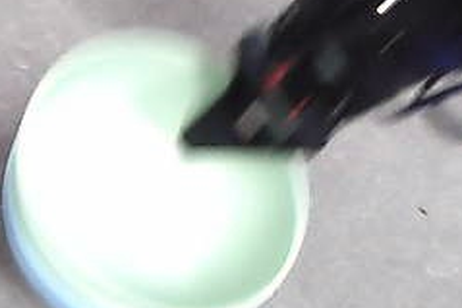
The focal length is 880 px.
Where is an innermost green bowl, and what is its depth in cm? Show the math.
Position in the image: (159, 227)
Edges: (53, 68), (255, 305)
Size in pixels = sqrt((255 - 53)^2 + (305 - 68)^2) = 311 px
True size ≈ 13.9 cm
Distance from the camera = focal length * true size / size in pixels = 880 * 13.9 / 311 = 39.3 cm
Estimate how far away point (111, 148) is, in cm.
41.5
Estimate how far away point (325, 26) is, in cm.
35.7
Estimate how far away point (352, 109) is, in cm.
36.8
